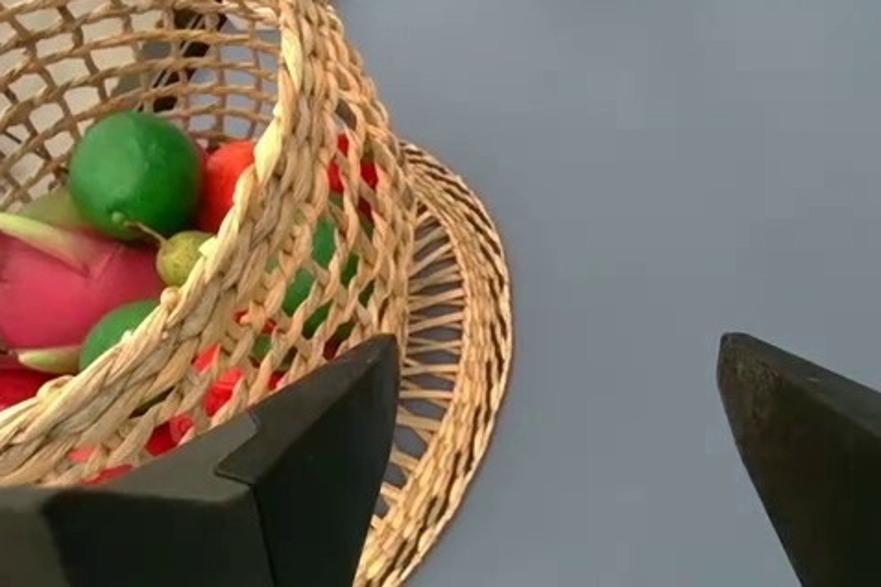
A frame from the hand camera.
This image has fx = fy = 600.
Projected onto the approach axis, the distance from the fingertips to the pink dragon fruit at (45,281) comes to 182 millimetres.
In the left-right direction, the pink dragon fruit at (45,281) is displaced from the claw by 244 millimetres to the left.
